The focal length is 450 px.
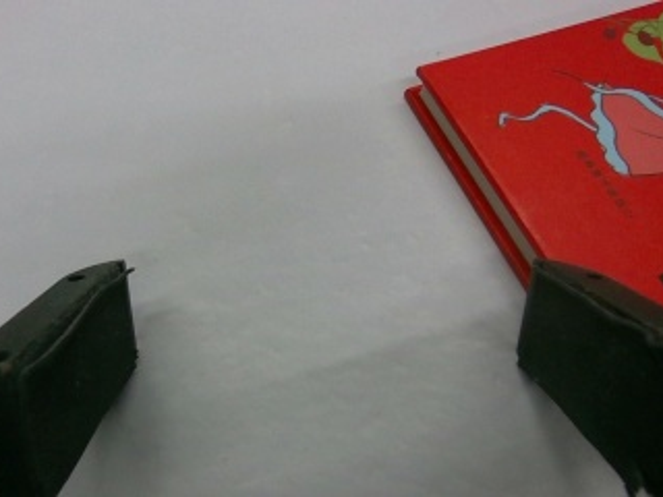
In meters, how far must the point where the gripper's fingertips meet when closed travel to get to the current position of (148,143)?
0.06

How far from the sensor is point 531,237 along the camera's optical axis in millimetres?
103

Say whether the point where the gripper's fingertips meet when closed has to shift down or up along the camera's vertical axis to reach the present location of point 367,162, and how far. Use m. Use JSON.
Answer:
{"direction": "up", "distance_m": 0.031}

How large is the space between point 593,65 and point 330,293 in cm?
9.5

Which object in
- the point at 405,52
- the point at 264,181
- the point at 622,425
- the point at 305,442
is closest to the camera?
the point at 622,425

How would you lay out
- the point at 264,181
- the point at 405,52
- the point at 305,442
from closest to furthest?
the point at 305,442
the point at 264,181
the point at 405,52

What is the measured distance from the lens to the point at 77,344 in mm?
65

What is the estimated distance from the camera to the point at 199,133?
122mm

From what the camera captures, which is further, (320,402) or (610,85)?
(610,85)

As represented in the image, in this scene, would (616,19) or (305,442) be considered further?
(616,19)

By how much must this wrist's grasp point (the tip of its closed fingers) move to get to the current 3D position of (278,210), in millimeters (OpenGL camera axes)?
(-13, 17, 0)

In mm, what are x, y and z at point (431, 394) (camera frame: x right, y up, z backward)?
(21, -31, -98)

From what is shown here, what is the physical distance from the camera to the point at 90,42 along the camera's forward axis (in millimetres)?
134

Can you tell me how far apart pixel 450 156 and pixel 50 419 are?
106mm

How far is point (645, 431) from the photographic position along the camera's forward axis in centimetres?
6.6

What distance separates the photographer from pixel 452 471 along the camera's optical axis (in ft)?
0.30

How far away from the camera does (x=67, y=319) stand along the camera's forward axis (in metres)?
0.06

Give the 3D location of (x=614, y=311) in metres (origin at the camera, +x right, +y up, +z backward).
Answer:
(0.042, -0.009, -0.071)

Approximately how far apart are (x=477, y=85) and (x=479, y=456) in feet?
0.29

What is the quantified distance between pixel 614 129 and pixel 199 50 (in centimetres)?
11.6

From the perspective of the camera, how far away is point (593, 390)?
74 millimetres

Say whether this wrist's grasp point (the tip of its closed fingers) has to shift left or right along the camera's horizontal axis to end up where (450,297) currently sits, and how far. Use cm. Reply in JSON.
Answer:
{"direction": "right", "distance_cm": 2.8}

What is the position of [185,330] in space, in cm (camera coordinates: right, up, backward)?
(-3.3, -1.9, -9.9)

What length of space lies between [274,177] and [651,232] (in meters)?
0.09

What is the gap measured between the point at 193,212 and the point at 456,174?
0.07 metres

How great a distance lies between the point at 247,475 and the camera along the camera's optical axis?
0.289ft

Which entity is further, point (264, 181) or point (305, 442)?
point (264, 181)
